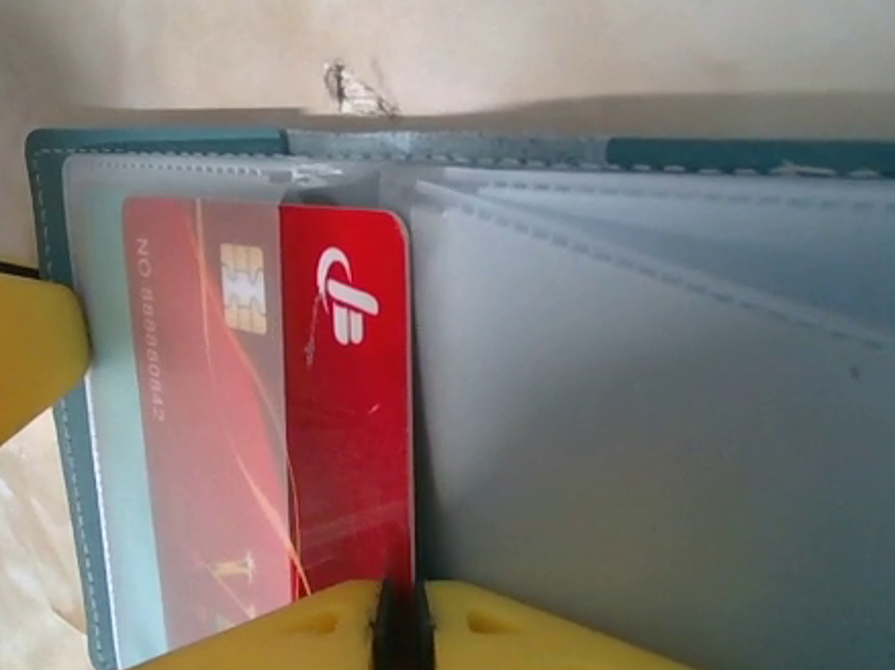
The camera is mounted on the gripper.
If we only count the gripper's forward direction, how far is the red credit card at <340, 432> from the fingertips? (Unit: m)
0.010 metres
Please give the horizontal and the vertical move that line up the jaws with the card holder at <728, 432>.
[a] 0.027 metres right / 0.034 metres up
[b] 0.027 metres left / 0.034 metres down
[c] 0.027 metres left / 0.034 metres up
[d] 0.027 metres right / 0.034 metres down
a
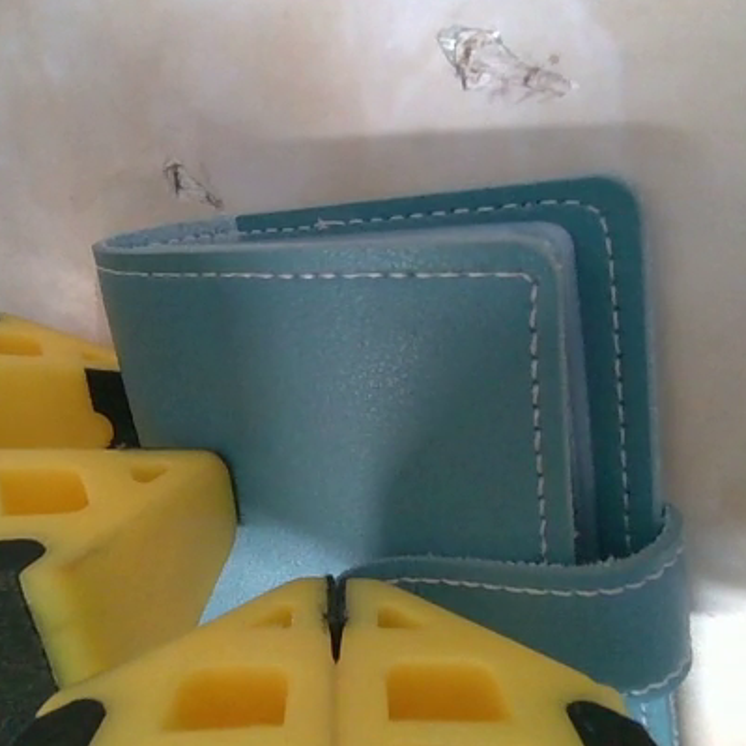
If we only count the gripper's forward direction, how far is the holder at <335, 393> from the fingertips? (Unit: m)
0.012 metres
Please give the horizontal and the vertical move that line up the jaws with the holder at <335, 393>.
[a] 0.001 metres left / 0.026 metres up
[b] 0.001 metres left / 0.026 metres down
a
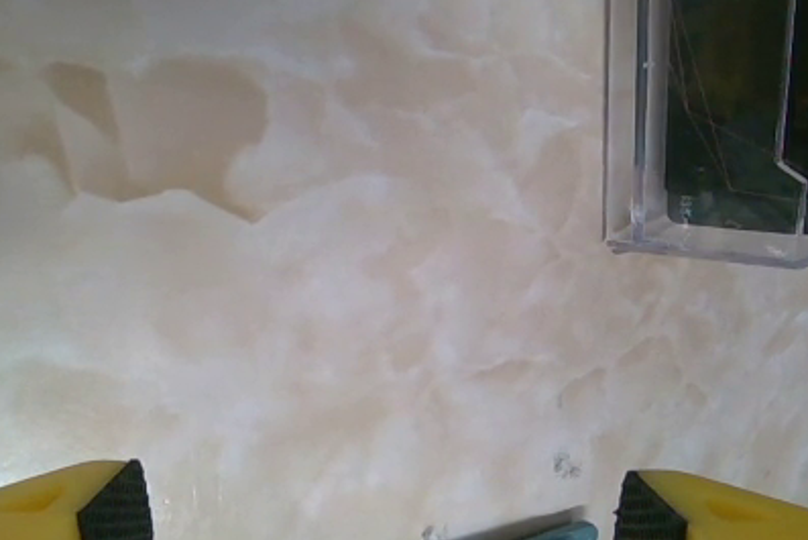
If we only count the gripper's forward direction, how far is the tray at <636, 45> from the fingertips?
[a] 0.241 metres
[b] 0.145 metres
b
Please give the horizontal and the vertical move that line up the jaws with the tray at <636, 45>.
[a] 0.068 metres right / 0.018 metres up
[b] 0.068 metres left / 0.018 metres up
a
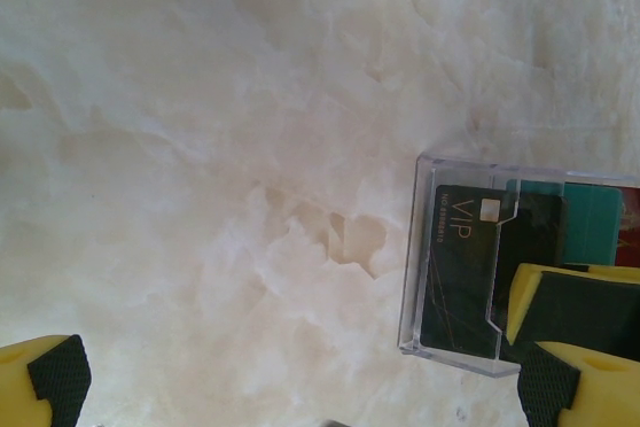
If we only count the gripper's forward direction, how far is the tray at <413, 263> from the fingertips?
[a] 0.041 metres
[b] 0.074 metres
[c] 0.133 metres
c
